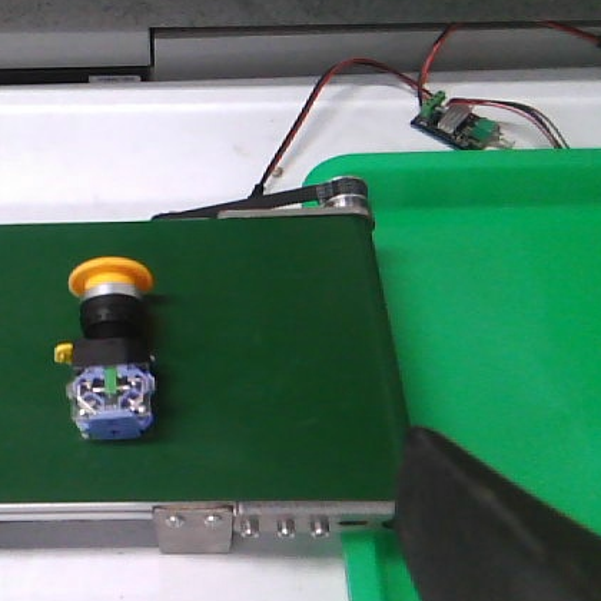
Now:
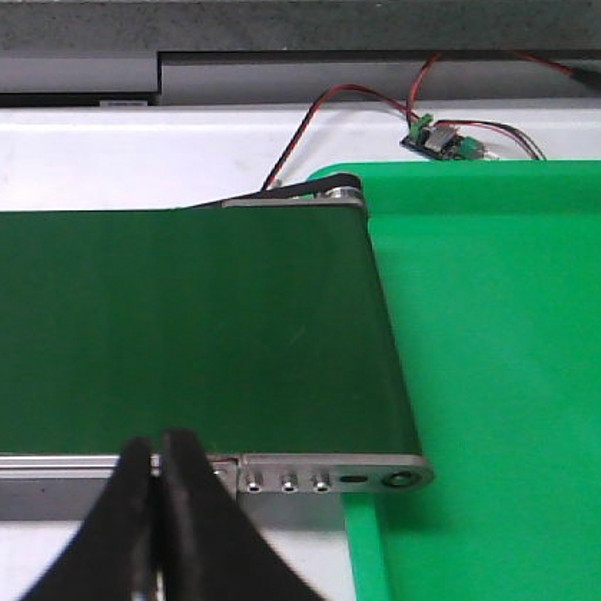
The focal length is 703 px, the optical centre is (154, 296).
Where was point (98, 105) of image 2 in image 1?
[87, 81]
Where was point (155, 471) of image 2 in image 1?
on the gripper
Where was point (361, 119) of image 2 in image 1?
[369, 95]
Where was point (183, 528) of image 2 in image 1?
on the gripper
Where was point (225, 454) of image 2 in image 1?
[220, 501]
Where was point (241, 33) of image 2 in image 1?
[239, 7]
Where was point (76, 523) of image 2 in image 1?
[71, 551]
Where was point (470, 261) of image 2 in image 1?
[481, 259]
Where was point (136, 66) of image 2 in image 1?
[127, 41]
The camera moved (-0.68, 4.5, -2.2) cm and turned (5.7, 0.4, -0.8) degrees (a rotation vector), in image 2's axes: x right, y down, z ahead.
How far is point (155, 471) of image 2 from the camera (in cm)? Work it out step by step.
Match in image 1: it moves with the camera, so can't triangulate
Estimated depth ~ 10.2 cm
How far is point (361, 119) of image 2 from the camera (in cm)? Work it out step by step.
Match in image 1: (369, 95)
Lens distortion: small
Corrected for the turn = (369, 95) rotated by (-5.7, -0.4, 0.8) degrees = (361, 172)
Shift in y = 172 - 119 = 53 px
Pixels from centre = 172 - 296 = -124 px
Depth = (focal length * move down - pixels from centre * move ahead) / shift = (703 * 4.5 - (-124) * (-2.2)) / 53 = (3163.5 - 272.8) / 53 = 2890.7 / 53 = 54.5 cm
